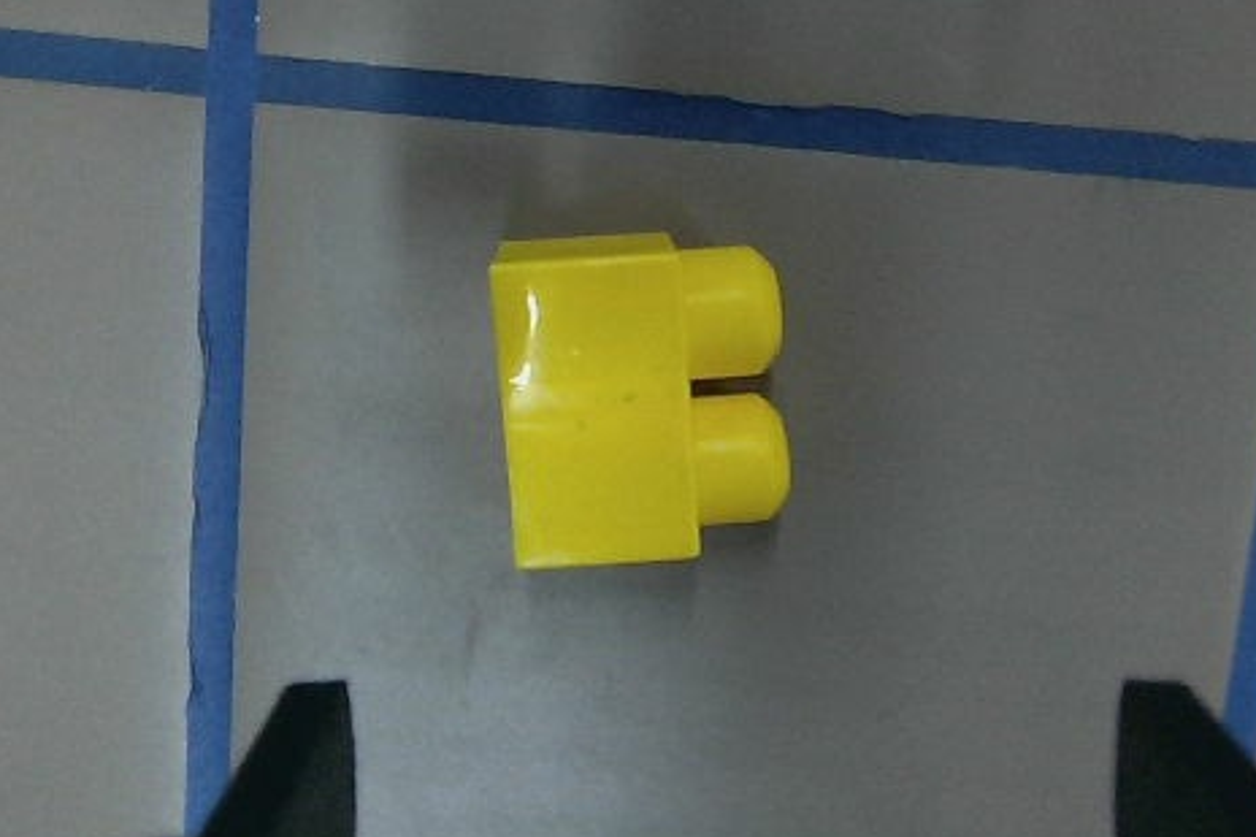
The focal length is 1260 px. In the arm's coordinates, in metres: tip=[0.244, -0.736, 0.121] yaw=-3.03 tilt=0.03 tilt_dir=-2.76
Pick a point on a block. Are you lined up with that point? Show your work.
Block: pixel (626, 440)
Going straight down, the gripper lands at: (697, 495)
Offset right in the picture ≈ -0.014 m
Offset up in the picture ≈ 0.013 m
Picture right, in the arm's axes = (cos(yaw), sin(yaw)) = (cos(-3.03), sin(-3.03)) = (-0.994, -0.111)
Picture up, in the arm's axes = (-sin(yaw), cos(yaw)) = (0.111, -0.994)
Move = offset right × picture right + offset up × picture up = -0.014 × (-0.994, -0.111) + 0.013 × (0.111, -0.994) = (0.015, -0.011) m
New position = tip + move = (0.244, -0.736) + (0.015, -0.011) = (0.259, -0.747) m
Length of the move = √(0.015² + (-0.011)²) = 0.019 m
Lined up (within 0.02 m)? 0.019 < 0.02, so yes
